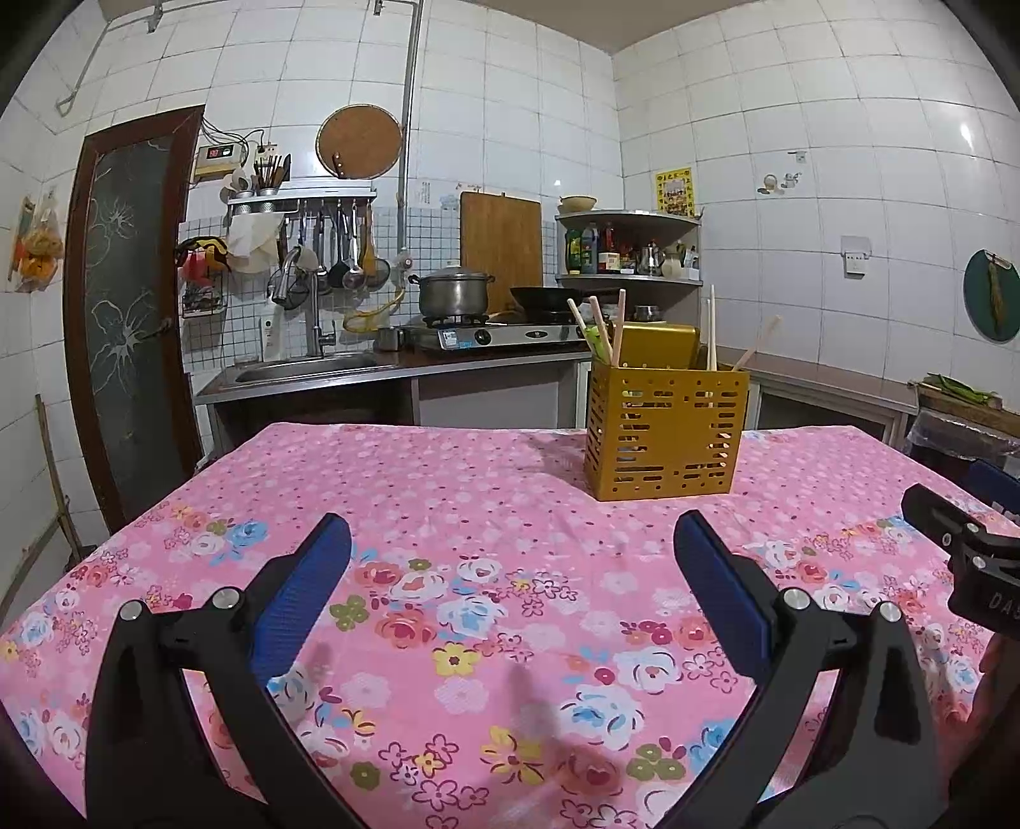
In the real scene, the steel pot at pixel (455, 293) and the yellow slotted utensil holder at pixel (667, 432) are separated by 106.5 centimeters, point to point.
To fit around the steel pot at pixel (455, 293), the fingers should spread 23.6 centimeters.
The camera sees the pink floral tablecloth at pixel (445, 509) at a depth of 34.4 centimeters.
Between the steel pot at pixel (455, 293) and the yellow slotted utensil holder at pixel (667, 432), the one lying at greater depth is the steel pot.
